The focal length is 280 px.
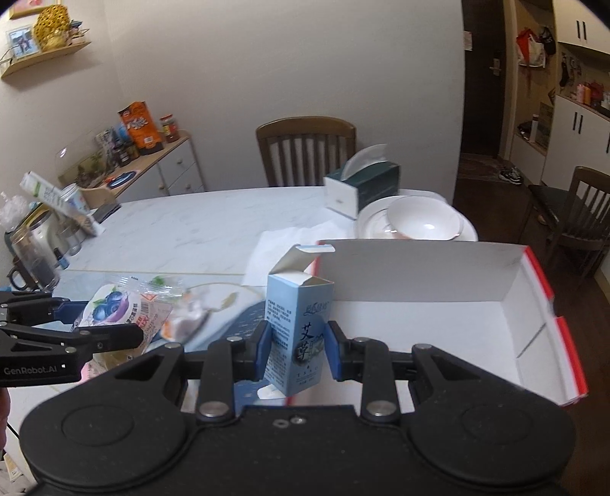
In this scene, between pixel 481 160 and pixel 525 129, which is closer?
pixel 525 129

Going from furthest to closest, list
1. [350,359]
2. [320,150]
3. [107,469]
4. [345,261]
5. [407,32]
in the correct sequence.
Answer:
[320,150]
[407,32]
[345,261]
[350,359]
[107,469]

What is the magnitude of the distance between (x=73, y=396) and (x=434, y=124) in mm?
1357

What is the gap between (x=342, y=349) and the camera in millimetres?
104

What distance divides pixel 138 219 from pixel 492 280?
0.808m

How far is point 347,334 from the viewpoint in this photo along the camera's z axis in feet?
1.167

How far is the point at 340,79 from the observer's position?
0.998 metres

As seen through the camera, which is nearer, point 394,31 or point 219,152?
point 394,31

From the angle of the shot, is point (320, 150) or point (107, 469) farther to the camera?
point (320, 150)

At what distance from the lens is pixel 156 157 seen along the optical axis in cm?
103.9

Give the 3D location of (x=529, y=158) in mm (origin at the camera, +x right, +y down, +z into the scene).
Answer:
(2130, -943, 1854)

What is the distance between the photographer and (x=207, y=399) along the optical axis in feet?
0.195

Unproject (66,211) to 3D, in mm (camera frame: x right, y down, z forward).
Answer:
(-638, -137, 577)

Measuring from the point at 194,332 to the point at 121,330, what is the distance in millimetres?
236

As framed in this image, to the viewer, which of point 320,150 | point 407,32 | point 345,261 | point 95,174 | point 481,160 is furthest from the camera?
point 481,160

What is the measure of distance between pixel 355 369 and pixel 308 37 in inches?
48.45

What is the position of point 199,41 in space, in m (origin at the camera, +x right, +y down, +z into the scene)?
(-0.438, -0.970, 0.919)

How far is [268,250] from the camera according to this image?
19.90 inches

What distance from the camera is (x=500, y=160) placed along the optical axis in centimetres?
228.6

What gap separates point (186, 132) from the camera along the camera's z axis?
1238mm

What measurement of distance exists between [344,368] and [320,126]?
1168 mm

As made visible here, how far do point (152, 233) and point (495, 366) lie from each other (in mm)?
723

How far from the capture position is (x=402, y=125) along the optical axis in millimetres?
1086
